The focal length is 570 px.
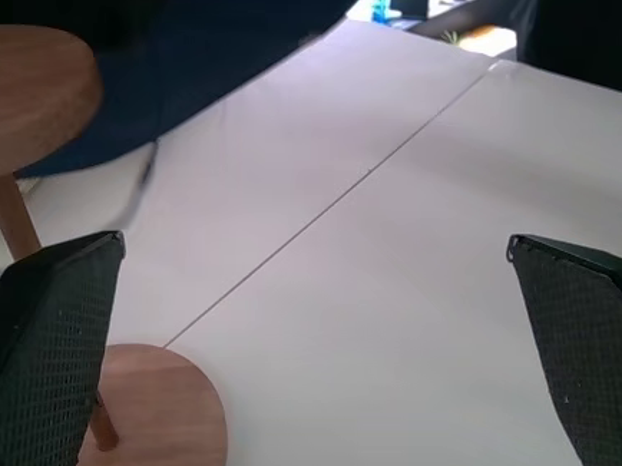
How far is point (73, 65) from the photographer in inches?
5.77

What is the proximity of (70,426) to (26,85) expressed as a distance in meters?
0.099

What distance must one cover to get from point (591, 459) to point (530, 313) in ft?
0.084

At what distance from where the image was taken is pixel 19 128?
0.128 meters

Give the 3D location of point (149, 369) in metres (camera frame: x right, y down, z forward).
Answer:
(-0.097, 0.082, 0.337)

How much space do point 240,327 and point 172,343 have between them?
4.5 cm

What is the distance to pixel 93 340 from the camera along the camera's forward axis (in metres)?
0.086

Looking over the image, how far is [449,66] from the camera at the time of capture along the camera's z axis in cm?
72.0

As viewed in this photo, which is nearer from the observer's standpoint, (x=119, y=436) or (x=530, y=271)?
(x=530, y=271)

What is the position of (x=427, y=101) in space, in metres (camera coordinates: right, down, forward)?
(0.131, -0.150, 0.648)

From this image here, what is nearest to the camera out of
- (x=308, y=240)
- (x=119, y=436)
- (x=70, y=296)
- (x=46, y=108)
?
(x=70, y=296)

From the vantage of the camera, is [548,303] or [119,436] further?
[119,436]

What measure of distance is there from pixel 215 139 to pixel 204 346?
10.31 inches

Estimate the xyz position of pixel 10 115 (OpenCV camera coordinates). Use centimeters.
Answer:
(-7.2, -2.8, 12.9)

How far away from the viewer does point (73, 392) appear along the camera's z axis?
0.253ft

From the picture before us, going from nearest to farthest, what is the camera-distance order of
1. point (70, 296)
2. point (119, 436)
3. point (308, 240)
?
1. point (70, 296)
2. point (119, 436)
3. point (308, 240)

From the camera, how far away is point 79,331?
0.079m

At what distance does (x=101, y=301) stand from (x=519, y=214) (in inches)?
17.61

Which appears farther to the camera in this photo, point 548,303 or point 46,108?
point 46,108

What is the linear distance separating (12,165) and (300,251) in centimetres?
31.6

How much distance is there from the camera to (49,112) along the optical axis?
132mm

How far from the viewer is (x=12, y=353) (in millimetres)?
61

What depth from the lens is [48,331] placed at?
0.069 m
